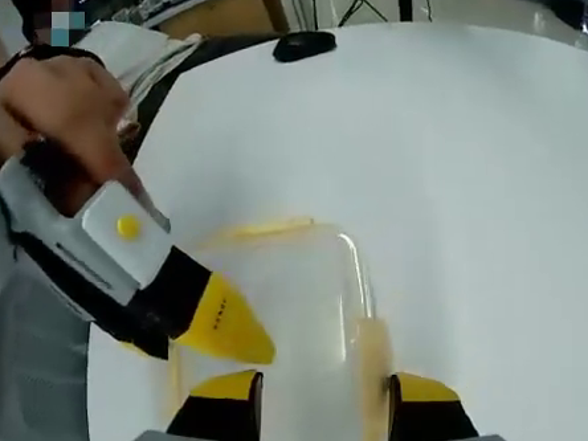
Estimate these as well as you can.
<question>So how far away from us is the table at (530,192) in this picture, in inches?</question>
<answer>7.6 in</answer>
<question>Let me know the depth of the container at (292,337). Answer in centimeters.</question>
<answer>19.8 cm</answer>
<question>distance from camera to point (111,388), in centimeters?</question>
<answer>21.3 cm</answer>
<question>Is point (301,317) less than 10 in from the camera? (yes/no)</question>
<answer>yes</answer>
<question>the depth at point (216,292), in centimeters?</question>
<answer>9.6 cm</answer>
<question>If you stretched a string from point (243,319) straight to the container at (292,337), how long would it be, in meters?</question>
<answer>0.106 m</answer>
